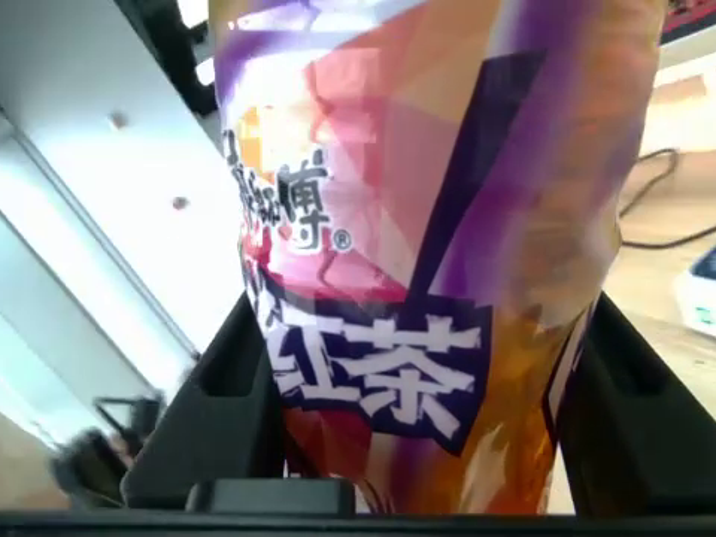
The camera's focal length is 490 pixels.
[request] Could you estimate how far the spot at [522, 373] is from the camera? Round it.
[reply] About 7 cm.
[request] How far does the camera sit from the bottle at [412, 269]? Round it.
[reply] 6 cm.
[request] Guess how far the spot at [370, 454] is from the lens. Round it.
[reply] Around 8 cm.
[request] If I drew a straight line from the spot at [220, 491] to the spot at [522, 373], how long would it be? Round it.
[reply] Around 4 cm.
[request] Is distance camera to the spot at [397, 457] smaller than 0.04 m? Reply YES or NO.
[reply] NO
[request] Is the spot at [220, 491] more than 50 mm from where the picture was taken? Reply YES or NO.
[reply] YES
